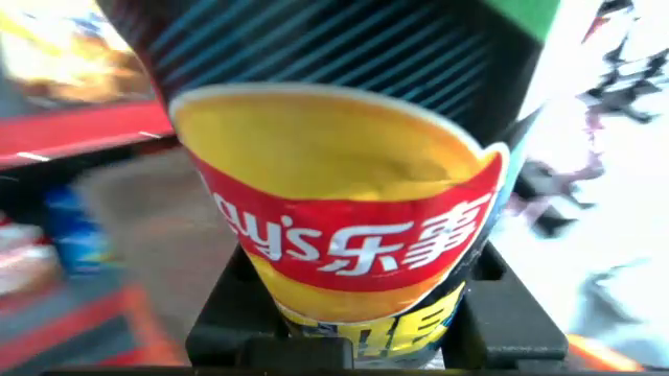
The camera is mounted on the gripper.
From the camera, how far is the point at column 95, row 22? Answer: 31.7 centimeters
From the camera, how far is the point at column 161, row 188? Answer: 43.2 centimeters
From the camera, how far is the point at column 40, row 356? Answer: 54.4 centimeters
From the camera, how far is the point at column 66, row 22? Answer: 30.2 centimeters
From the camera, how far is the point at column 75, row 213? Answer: 56.8 centimeters
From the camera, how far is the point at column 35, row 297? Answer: 55.0 centimeters
